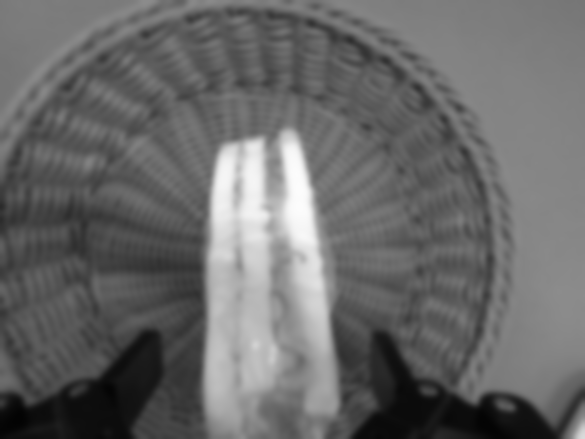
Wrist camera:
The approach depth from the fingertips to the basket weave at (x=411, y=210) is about 3.1 inches.
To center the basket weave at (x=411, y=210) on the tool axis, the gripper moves 3.5 inches to the right and 1.9 inches up.
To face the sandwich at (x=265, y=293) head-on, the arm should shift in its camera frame up.
